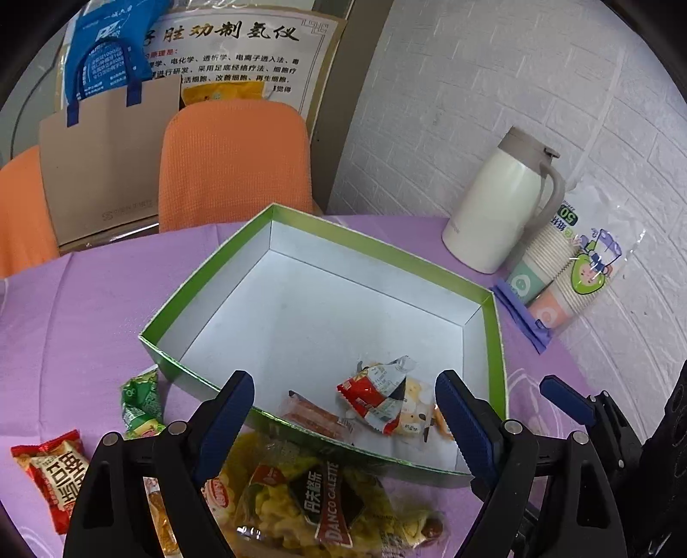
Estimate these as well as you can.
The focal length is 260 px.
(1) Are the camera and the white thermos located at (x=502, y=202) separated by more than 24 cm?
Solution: yes
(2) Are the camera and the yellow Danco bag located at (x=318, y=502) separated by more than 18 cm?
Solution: no
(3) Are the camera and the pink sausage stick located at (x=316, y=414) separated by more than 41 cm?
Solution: no
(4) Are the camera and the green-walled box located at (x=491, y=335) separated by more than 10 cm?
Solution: yes
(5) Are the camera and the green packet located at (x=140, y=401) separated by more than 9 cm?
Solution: yes
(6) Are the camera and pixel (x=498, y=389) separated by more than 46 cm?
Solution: no
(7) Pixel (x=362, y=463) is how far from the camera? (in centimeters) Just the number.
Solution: 16
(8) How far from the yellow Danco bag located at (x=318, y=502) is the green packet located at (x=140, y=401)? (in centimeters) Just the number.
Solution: 15
